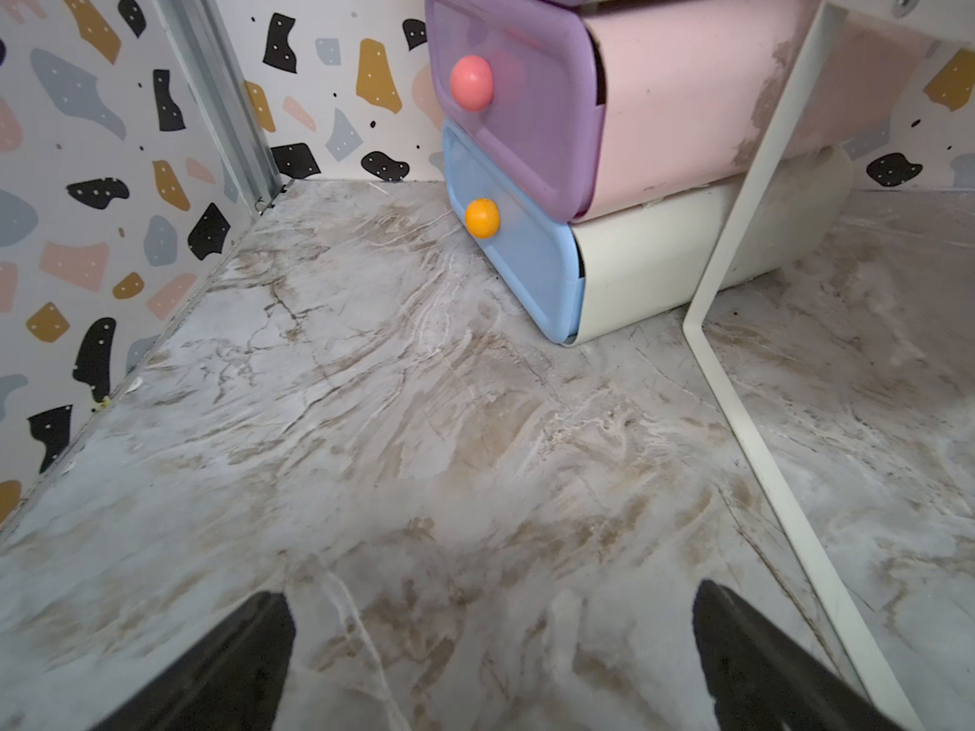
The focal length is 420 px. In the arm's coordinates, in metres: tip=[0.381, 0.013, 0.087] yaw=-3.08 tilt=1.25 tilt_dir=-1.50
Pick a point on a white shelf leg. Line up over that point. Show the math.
White shelf leg: pixel (730, 241)
Spot straight below the gripper: (496, 687)
Gap right in the picture ≈ 0.127 m
Gap up in the picture ≈ 0.174 m
Picture right, in the arm's axes = (cos(yaw), sin(yaw)) = (cos(-3.08), sin(-3.08)) = (-0.998, -0.062)
Picture up, in the arm's axes = (-sin(yaw), cos(yaw)) = (0.062, -0.998)
Move = gap right · picture right + gap up · picture up = 0.127 · (-0.998, -0.062) + 0.174 · (0.062, -0.998) = (-0.116, -0.182) m
Goal = tip + move = (0.381, 0.013) + (-0.116, -0.182) = (0.265, -0.169) m
Distance to move = √((-0.116)² + (-0.182)²) = 0.216 m
Lined up before the move (within 0.02 m)? 0.216 ≥ 0.02, so no
